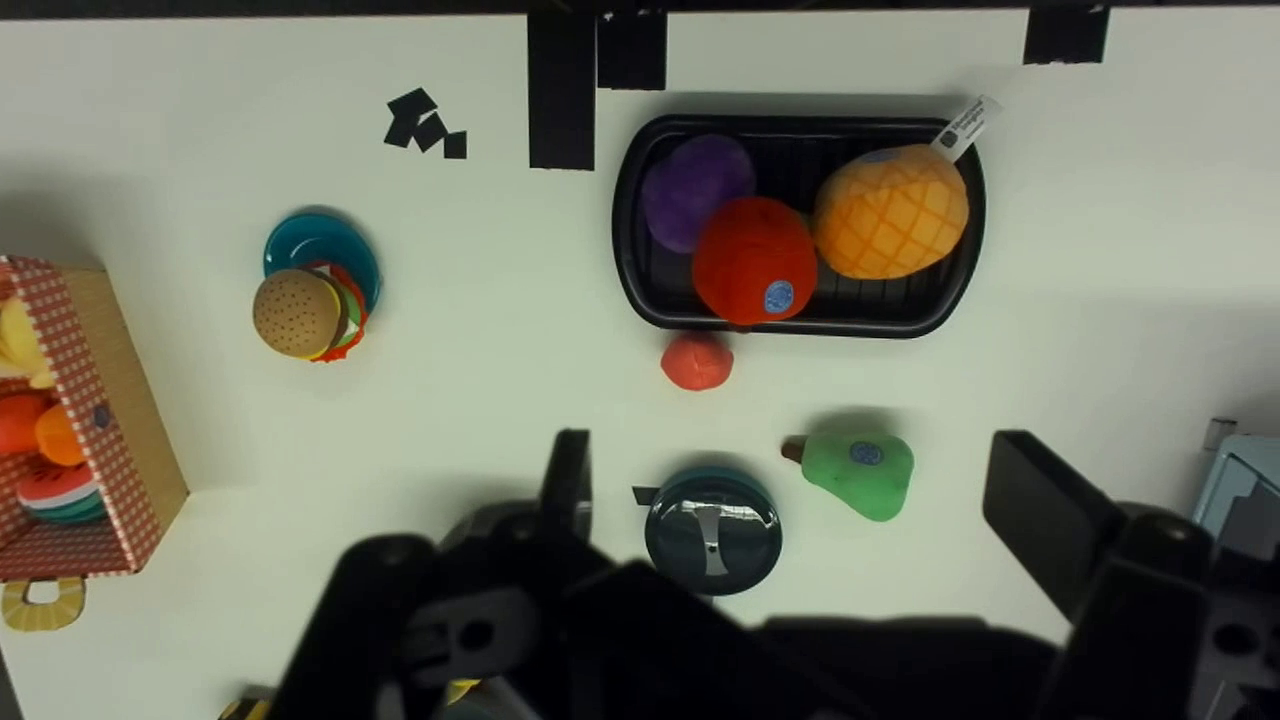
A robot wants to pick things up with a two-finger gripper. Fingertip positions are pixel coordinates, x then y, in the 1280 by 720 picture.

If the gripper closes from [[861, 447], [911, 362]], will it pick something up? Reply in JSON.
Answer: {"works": false, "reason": "finger_hits_object"}

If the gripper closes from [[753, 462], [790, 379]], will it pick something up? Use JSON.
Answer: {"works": false, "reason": "misses"}

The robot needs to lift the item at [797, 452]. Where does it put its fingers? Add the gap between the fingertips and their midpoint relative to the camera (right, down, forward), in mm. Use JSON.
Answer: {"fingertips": [[827, 499], [876, 417]], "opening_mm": 79, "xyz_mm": [162, 76, 567]}

